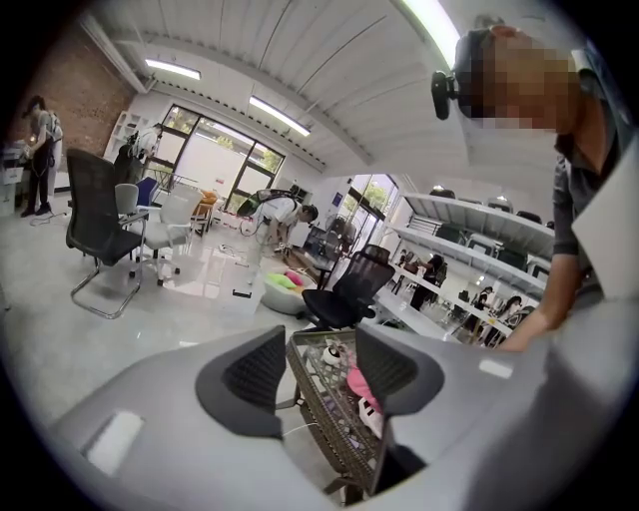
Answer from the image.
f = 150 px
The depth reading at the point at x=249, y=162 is 3.36 m.
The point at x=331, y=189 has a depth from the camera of 4.56 m.
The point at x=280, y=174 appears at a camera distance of 3.65 m.
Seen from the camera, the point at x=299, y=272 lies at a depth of 2.74 m.
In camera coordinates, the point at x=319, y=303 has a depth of 1.28 m.
